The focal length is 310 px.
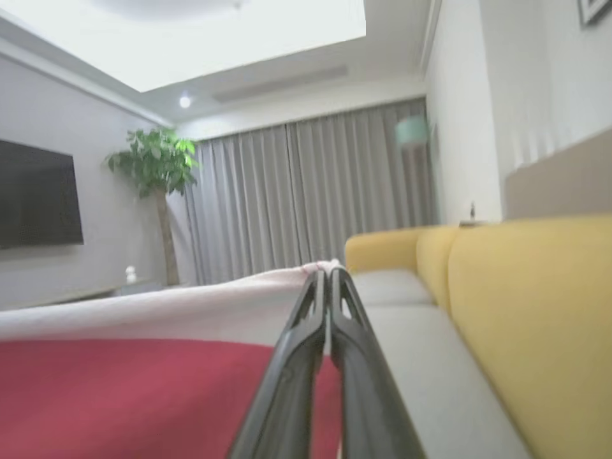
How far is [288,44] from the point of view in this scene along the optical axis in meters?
2.72

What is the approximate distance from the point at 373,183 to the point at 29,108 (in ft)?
9.87

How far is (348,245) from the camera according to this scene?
278.4 cm

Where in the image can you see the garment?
[108,388]

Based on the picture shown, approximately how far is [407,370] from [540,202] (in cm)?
87.5

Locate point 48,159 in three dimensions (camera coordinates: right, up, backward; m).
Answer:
(-1.892, 0.515, -2.411)

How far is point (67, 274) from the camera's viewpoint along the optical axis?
2.48 m

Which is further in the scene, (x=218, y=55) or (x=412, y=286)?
(x=218, y=55)

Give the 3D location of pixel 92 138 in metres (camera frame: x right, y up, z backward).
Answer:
(-1.878, 0.801, -2.905)

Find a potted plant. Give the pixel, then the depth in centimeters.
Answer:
(156, 166), 310.3 centimeters

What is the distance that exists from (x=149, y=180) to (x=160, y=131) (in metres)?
0.48

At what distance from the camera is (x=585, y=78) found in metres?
1.15

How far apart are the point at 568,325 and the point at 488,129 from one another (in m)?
1.41

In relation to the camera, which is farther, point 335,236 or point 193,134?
point 193,134

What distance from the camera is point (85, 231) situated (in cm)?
269.1

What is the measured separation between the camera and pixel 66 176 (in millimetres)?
2523

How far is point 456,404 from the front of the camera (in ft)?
1.74

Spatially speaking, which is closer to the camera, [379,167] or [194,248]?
[379,167]

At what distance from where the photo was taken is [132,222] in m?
3.19
